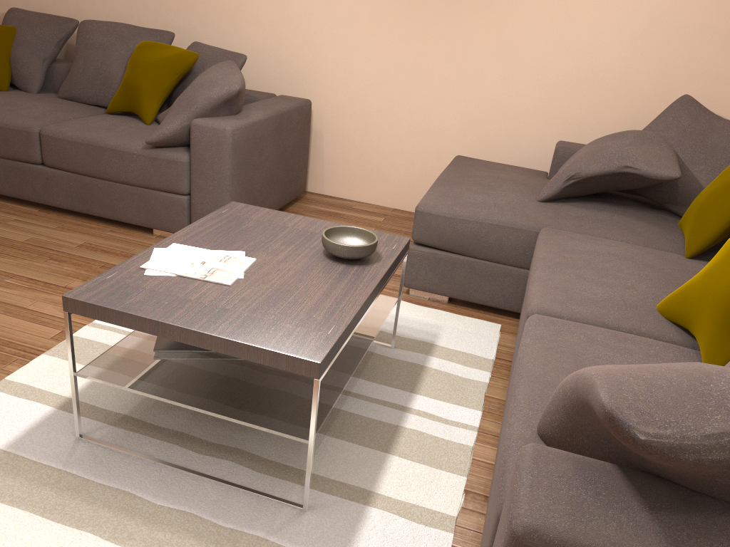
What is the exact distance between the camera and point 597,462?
1191 mm

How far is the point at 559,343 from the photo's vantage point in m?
2.02

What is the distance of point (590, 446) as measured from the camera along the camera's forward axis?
1333mm

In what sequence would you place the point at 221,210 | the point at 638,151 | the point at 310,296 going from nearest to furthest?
the point at 310,296 → the point at 221,210 → the point at 638,151

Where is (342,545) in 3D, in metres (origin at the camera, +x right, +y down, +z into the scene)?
(-0.07, 0.81, 1.88)

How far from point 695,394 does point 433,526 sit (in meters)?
1.15

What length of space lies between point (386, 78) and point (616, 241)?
2212mm

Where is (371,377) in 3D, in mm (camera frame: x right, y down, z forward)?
(26, 448, 2713)

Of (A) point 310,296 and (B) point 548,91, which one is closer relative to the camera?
(A) point 310,296

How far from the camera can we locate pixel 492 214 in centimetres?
321

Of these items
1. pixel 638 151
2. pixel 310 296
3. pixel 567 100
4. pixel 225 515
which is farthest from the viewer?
pixel 567 100

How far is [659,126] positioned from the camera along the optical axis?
3.60 m

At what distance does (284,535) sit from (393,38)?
3.55 m

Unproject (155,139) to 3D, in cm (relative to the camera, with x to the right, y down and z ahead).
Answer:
(-118, -76, 358)

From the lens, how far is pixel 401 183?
481 centimetres

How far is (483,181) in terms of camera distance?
364cm

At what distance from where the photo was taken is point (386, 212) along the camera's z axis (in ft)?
15.7

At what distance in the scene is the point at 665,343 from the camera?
2112 mm

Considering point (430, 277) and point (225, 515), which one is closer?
point (225, 515)

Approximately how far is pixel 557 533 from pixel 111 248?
3231 mm

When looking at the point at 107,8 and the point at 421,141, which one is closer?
the point at 421,141

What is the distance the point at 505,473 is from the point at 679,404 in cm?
53

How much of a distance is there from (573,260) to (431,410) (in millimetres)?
874
